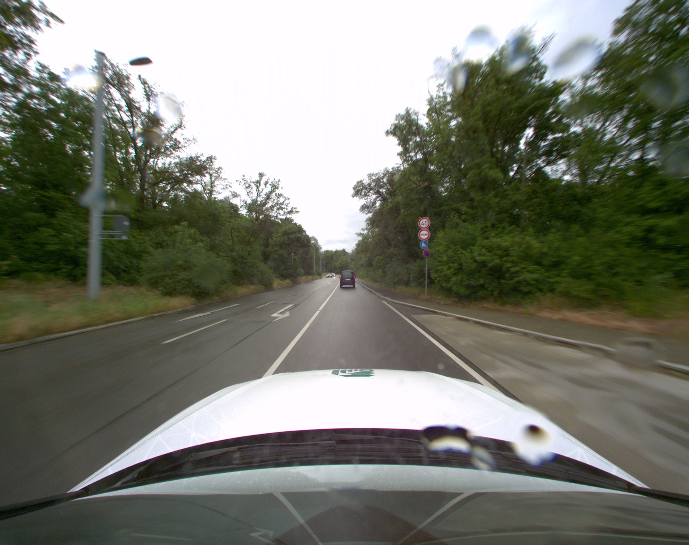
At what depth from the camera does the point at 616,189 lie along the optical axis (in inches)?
362

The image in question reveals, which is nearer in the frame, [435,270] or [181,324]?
[181,324]

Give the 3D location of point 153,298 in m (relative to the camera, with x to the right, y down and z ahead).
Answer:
(-8.48, 1.20, 11.16)

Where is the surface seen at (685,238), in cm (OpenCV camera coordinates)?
(915, -86, 702)

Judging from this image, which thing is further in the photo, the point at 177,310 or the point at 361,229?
the point at 361,229

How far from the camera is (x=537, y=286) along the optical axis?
942 cm

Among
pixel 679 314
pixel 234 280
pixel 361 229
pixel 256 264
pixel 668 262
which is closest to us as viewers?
pixel 679 314

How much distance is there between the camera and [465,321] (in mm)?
8054

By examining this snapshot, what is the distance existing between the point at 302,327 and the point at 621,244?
1008 centimetres

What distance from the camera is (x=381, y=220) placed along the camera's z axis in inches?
887

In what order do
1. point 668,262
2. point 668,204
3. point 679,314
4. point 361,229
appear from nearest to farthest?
point 679,314 < point 668,262 < point 668,204 < point 361,229

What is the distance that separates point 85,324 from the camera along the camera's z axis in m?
7.24

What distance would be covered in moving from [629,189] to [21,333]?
17440mm

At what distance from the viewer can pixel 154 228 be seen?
2132cm

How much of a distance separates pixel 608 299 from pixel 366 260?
4074cm

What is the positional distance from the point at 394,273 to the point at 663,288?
49.9 ft

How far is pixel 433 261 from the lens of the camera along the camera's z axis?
1278 cm

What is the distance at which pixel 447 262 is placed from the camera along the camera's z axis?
39.0ft

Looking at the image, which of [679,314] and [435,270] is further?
[435,270]

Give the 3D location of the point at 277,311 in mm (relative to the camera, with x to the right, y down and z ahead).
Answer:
(-2905, 1632, 10447)

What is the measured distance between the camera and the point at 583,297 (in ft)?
26.7

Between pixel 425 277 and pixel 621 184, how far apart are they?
928 cm

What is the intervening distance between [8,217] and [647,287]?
27.1 meters
